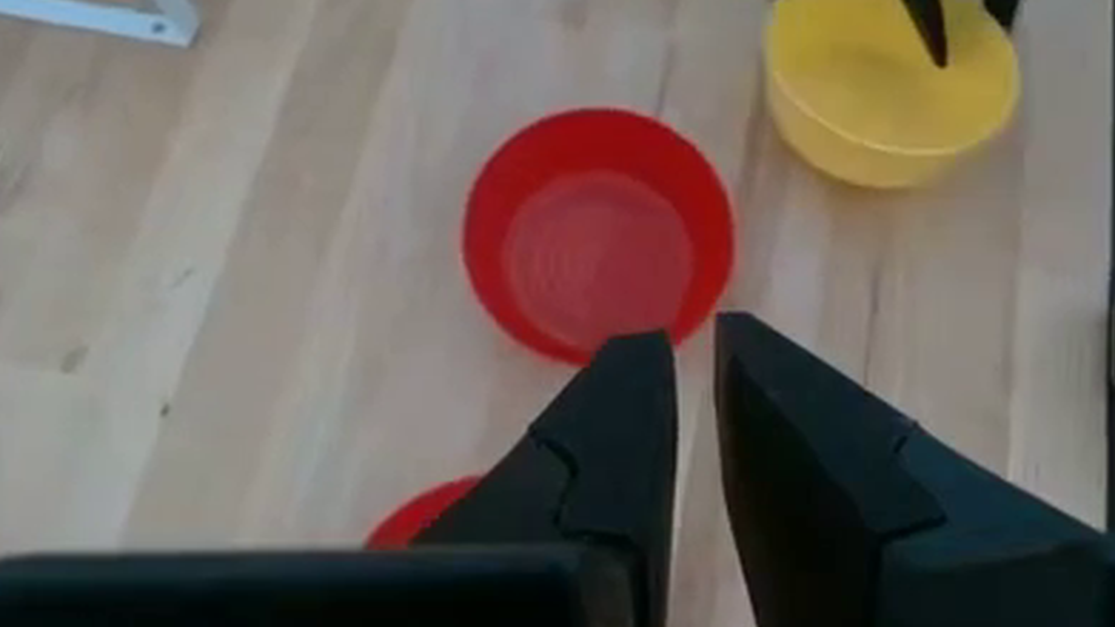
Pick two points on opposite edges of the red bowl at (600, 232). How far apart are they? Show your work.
Physical span ~ 11.9 cm
Edges: (466, 263), (727, 202)
Span in the image = sqrt((727 - 466)**2 + (263 - 202)**2) = 268 px
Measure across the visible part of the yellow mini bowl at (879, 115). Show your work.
Physical span ~ 11.8 cm
Edges: (764, 48), (1010, 114)
Span in the image = sqrt((1010 - 764)**2 + (114 - 48)**2) = 255 px
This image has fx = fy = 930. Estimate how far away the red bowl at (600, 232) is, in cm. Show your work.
Depth = focal length * physical span / span in the image = 930 * 11.9 / 268 = 41.3 cm
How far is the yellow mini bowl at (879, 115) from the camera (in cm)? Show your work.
Depth = focal length * physical span / span in the image = 930 * 11.8 / 255 = 43.0 cm
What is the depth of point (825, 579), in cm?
6.9
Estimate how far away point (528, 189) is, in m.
0.444
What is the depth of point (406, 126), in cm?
46.7
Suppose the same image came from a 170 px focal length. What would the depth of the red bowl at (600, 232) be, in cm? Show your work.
Depth = focal length * physical span / span in the image = 170 * 11.9 / 268 = 7.5 cm
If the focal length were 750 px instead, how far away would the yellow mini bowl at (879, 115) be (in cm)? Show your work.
Depth = focal length * physical span / span in the image = 750 * 11.8 / 255 = 34.7 cm
